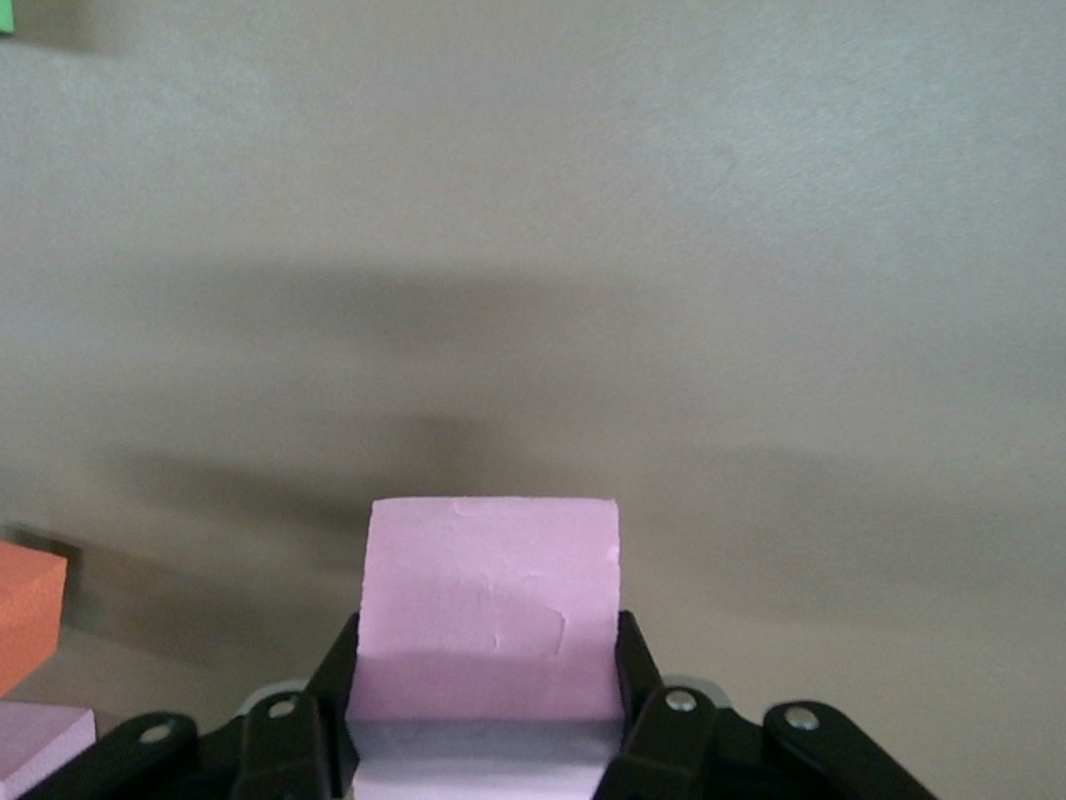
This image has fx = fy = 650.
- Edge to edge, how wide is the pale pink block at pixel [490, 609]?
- I'd put it at 2.2 in.
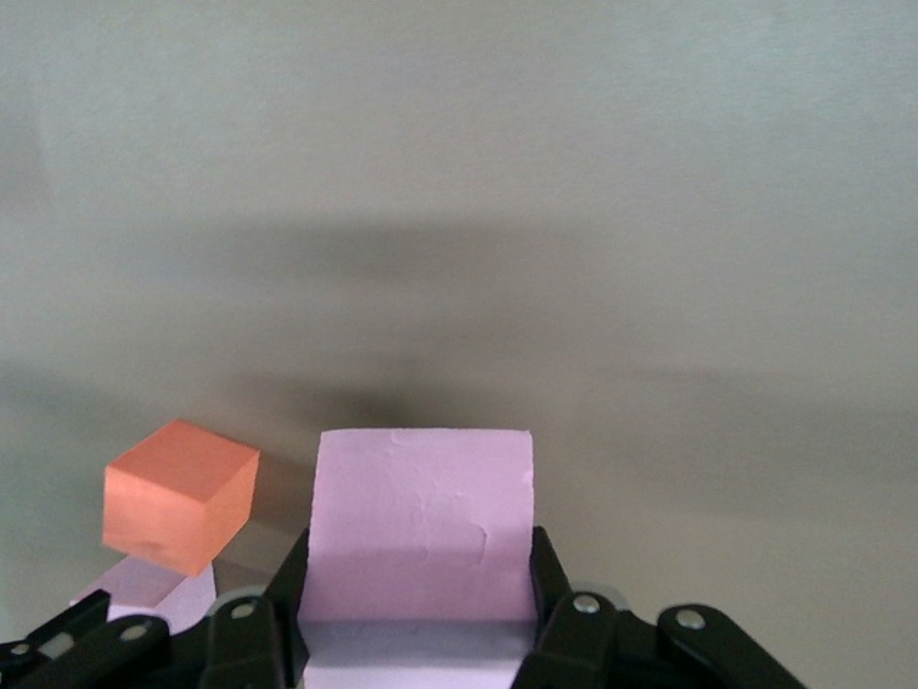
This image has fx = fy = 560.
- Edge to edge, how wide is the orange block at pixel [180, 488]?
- I'd put it at 3.7 in.
